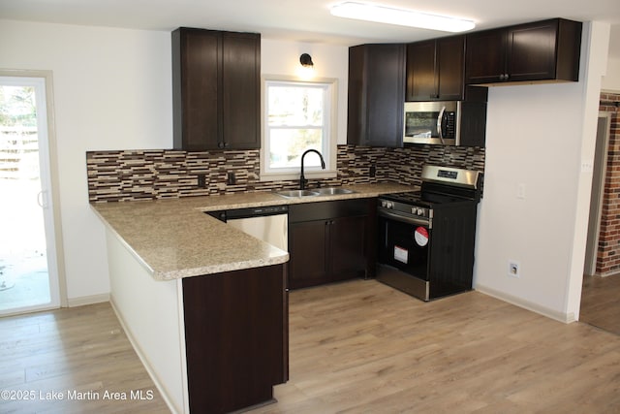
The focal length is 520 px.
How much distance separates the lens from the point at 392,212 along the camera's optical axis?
4.90 meters

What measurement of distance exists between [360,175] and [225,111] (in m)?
1.86

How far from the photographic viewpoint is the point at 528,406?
2.92 m

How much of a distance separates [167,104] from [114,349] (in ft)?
6.99

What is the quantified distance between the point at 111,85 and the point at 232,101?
1000 millimetres

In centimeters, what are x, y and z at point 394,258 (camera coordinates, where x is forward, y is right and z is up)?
(495, 81, -49)

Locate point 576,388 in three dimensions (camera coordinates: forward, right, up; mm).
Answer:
(3135, 1607, -1091)

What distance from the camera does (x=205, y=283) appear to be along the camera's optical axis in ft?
8.53

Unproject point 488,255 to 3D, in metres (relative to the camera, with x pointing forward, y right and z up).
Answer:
(4.79, 1.64, -0.45)

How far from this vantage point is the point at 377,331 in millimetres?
3949

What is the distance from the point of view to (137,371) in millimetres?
3299

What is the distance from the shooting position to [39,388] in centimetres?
310

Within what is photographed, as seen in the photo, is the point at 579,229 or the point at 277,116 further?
the point at 277,116

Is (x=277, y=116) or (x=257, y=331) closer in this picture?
(x=257, y=331)

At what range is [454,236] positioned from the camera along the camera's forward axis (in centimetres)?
470

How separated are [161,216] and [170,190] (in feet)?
2.82

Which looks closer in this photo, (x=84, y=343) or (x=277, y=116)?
(x=84, y=343)

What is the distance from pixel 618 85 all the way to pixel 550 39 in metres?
2.12

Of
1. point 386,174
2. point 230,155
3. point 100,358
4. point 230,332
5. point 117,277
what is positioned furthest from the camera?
point 386,174

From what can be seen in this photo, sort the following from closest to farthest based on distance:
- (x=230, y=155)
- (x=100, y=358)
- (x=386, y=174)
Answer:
(x=100, y=358), (x=230, y=155), (x=386, y=174)

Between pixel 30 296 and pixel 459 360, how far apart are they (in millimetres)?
3459

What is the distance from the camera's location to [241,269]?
265cm

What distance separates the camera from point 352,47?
5.30m
